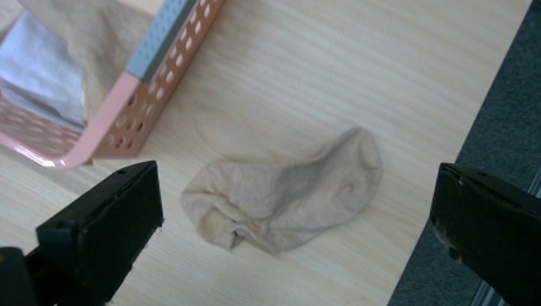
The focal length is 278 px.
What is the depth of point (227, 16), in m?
0.239
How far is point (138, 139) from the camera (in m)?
0.216
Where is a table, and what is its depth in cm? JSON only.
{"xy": [358, 70], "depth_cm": 23.7}
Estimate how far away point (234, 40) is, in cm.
23.8
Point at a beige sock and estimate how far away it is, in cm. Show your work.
Location: (281, 192)
Edges: (192, 221), (382, 174)
Size in the image = √((382 − 192)² + (221 − 174)²) = 196 px
Actual size ≈ 16.1 cm
Distance = focal length × actual size / size in the image = 278 × 16.1 / 196 = 22.8 cm
